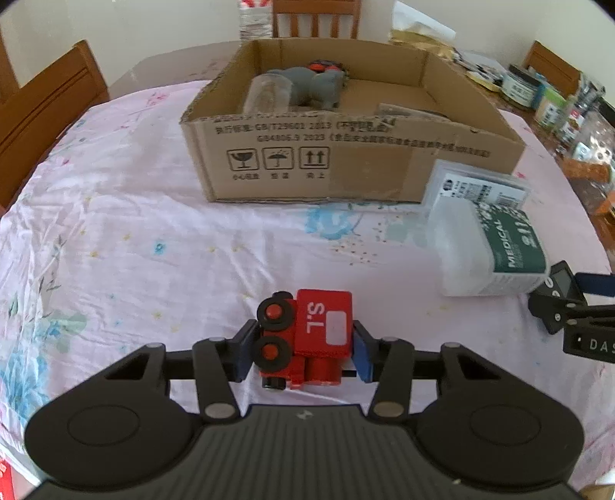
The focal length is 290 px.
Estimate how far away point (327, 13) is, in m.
0.838
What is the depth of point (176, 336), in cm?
15.9
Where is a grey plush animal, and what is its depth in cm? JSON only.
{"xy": [310, 85], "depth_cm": 24.7}
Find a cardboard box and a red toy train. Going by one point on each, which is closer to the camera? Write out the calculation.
Cardboard box: at (349, 153), depth ≈ 17.7 cm
Red toy train: at (304, 344), depth ≈ 12.6 cm
Comparison: 12.6 < 17.7
Closer to the camera: red toy train
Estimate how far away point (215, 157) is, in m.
0.178
